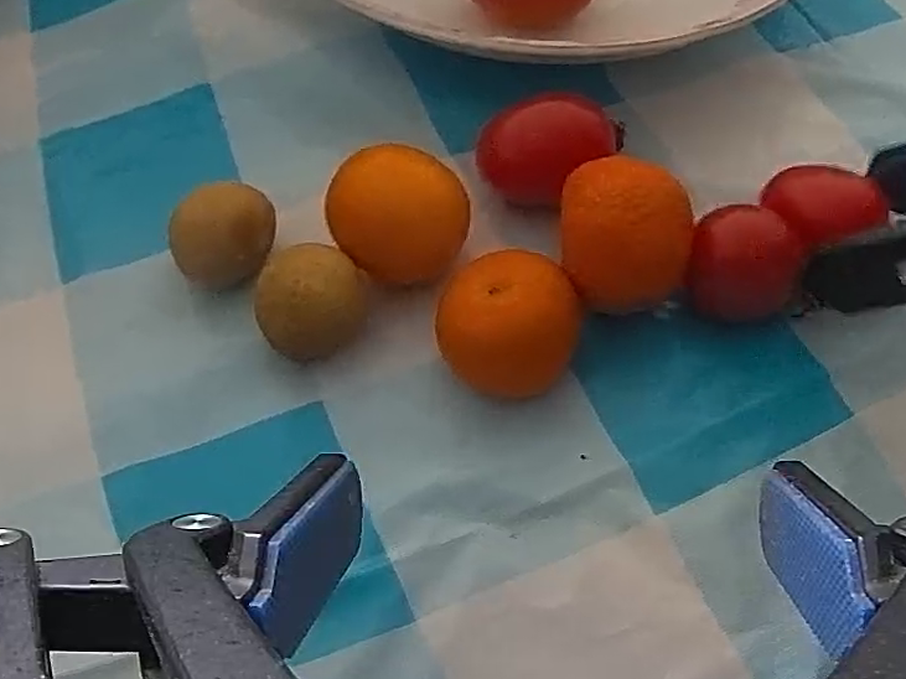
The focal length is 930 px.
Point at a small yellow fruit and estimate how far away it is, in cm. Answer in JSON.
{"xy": [221, 229], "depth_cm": 21.0}
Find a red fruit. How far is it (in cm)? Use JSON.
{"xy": [538, 140], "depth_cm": 22.9}
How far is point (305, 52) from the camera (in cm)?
27.4
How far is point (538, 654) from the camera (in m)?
0.178
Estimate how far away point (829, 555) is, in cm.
11.2
